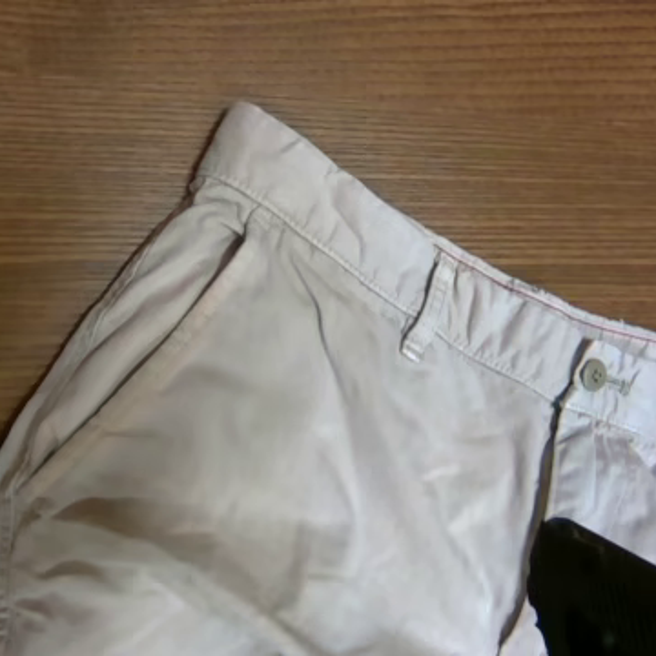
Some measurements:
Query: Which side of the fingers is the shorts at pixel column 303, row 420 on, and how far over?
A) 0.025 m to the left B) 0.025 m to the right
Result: B
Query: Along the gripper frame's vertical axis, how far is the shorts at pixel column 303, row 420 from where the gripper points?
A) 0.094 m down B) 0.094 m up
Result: A
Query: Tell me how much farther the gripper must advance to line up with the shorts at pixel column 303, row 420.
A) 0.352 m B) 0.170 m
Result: B
